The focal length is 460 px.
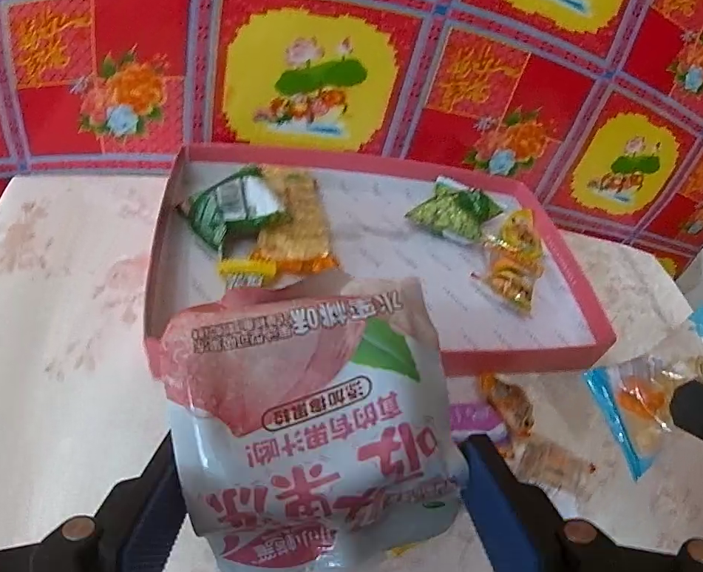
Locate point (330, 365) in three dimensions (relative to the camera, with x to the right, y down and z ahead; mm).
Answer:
(-4, 17, 94)

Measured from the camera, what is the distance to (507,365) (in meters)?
0.25

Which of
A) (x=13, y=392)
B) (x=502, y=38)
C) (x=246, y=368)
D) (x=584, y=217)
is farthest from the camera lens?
(x=584, y=217)

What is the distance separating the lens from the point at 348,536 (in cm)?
9.0

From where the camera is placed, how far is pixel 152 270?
0.717 feet

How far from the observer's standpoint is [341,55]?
27.8cm

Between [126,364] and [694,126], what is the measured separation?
501 mm

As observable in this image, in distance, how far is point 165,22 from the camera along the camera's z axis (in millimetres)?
237

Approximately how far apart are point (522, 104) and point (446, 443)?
0.30 meters

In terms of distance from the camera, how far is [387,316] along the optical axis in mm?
100

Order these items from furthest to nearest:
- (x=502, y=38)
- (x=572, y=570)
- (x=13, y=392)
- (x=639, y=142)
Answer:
1. (x=639, y=142)
2. (x=502, y=38)
3. (x=13, y=392)
4. (x=572, y=570)

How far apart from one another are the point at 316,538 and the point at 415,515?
0.077ft

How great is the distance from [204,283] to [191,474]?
181mm

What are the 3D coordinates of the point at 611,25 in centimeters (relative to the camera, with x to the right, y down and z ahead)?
(19.9, -20.1, 26.1)

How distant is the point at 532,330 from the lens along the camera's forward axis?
296 millimetres

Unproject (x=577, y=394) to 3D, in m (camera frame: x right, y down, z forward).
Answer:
(0.150, 0.069, 0.265)

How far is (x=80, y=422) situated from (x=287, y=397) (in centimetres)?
15.1

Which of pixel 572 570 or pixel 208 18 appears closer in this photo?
pixel 572 570

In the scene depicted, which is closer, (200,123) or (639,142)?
(200,123)

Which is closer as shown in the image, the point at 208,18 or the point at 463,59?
the point at 208,18

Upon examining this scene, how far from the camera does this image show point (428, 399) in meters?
0.10

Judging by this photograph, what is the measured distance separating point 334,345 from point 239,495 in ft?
0.12

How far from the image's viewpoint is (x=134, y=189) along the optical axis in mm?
300
